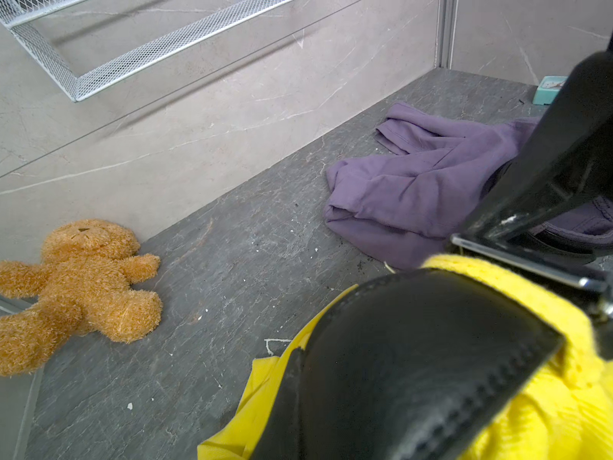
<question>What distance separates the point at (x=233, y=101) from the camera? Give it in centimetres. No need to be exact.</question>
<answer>The point at (x=233, y=101) sits 55 centimeters from the camera.</answer>
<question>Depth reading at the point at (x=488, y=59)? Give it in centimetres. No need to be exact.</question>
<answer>The distance between the camera and the point at (x=488, y=59) comes out to 66 centimeters.</answer>
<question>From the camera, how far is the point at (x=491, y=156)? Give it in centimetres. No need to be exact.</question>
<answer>The distance from the camera to the point at (x=491, y=156) is 38 centimeters.</answer>
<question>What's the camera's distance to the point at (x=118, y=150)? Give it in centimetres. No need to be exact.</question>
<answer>The camera depth at the point at (x=118, y=150) is 50 centimeters.</answer>
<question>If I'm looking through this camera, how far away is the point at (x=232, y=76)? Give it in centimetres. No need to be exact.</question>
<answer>The point at (x=232, y=76) has a depth from the camera of 53 centimeters.</answer>
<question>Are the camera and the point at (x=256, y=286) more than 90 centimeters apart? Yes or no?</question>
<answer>No</answer>
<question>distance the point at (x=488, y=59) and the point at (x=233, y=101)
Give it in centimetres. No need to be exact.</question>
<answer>The straight-line distance between the point at (x=488, y=59) and the point at (x=233, y=101) is 68 centimeters.</answer>
